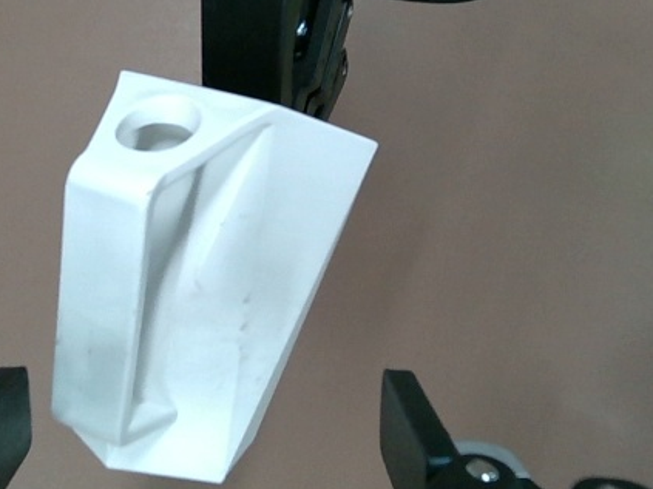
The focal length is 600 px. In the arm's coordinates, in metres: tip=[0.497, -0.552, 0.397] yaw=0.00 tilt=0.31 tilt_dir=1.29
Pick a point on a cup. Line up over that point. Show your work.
Cup: pixel (193, 298)
Spot straight below the gripper: (202, 388)
Offset right in the picture: about -0.004 m
Offset up in the picture: about 0.029 m
Picture right, in the arm's axes = (cos(yaw), sin(yaw)) = (cos(0.00), sin(0.00)) = (1.000, 0.000)
Picture up, in the arm's axes = (-sin(yaw), cos(yaw)) = (0.000, 1.000)
Move = offset right * picture right + offset up * picture up = -0.004 * (1.000, 0.000) + 0.029 * (0.000, 1.000) = (-0.004, 0.029) m
New position = tip + move = (0.497, -0.552) + (-0.004, 0.029) = (0.493, -0.523) m
Length of the move = sqrt((-0.004)^2 + 0.029^2) = 0.029 m
Lined up before moving (within 0.02 m)? 0.029 >= 0.02, so no
